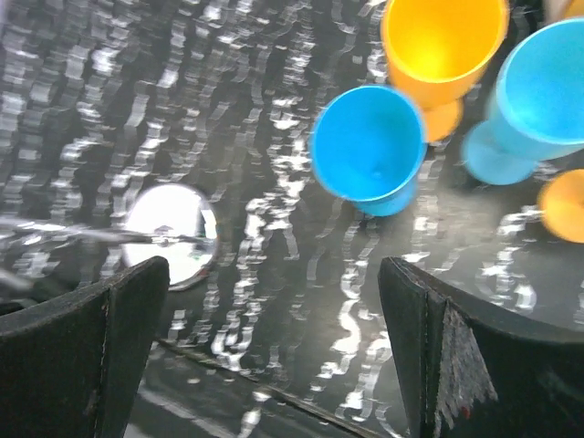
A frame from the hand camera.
Question: I want to add a text label beside the blue cup at 368,141 on its side facing the gripper. Should it go to the left or right of the blue cup at 368,141?
Answer: left

Question: Picture a shutter sliding down over the image from the top. Which gets covered first: the blue cup at 368,141 or the orange cup at 443,36?
Answer: the orange cup

